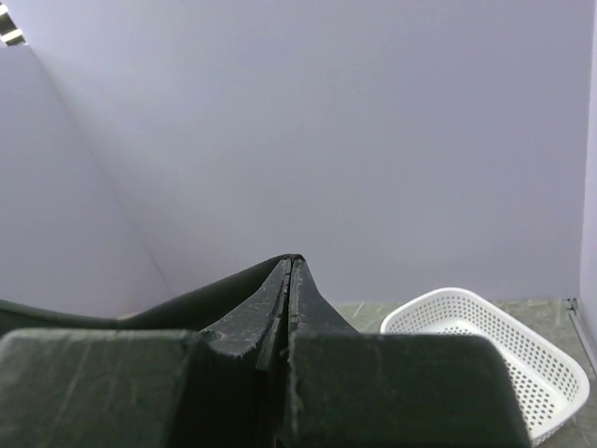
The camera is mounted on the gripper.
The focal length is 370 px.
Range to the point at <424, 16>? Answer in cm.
Maybe 65.7cm.
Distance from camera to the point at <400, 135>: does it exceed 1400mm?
no
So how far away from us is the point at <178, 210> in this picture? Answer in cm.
Somewhere near 106.8cm.
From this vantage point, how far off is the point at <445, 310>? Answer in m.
0.859m.
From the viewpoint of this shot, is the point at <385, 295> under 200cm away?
yes
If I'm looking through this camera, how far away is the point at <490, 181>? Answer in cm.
Estimated at 77.3cm.
